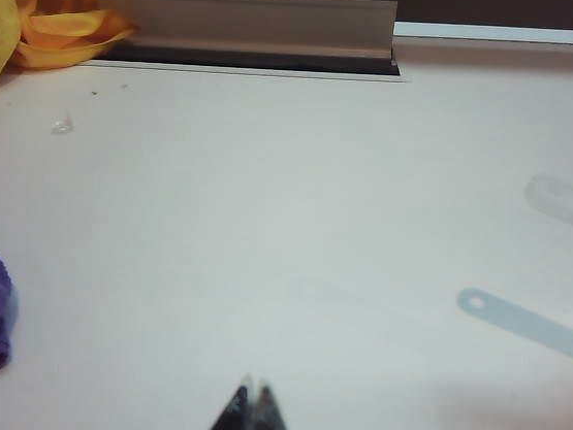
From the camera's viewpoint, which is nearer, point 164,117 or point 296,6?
point 164,117

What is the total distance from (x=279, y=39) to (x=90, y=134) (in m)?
0.286

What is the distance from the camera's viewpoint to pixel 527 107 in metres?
0.465

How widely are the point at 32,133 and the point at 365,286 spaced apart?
31.6 cm

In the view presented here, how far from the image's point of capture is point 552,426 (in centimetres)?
20.9

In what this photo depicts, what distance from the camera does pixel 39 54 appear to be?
0.502 metres

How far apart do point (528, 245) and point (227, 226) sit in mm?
199

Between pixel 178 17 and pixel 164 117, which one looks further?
pixel 178 17

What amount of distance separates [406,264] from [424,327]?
48 mm

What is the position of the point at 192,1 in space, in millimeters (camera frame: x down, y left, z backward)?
(-258, 113, -573)

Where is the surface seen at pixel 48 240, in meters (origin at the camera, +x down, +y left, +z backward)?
(0.016, 0.152, -0.304)

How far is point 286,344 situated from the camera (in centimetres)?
24.3

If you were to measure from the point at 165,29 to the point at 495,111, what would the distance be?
402 mm

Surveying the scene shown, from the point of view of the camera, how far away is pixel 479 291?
0.273 meters

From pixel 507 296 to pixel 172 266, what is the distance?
7.83 inches

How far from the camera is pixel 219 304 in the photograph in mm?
264

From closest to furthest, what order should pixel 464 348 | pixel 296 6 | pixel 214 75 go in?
pixel 464 348 < pixel 214 75 < pixel 296 6

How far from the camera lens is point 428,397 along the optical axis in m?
0.220

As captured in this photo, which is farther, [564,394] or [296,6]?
[296,6]

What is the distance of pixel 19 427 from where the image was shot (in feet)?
0.686

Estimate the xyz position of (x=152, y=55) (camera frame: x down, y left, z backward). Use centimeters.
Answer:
(-18.9, 15.8, -56.0)

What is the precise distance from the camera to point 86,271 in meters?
0.283

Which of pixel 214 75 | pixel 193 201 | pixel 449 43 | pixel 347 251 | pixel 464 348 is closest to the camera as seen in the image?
pixel 464 348
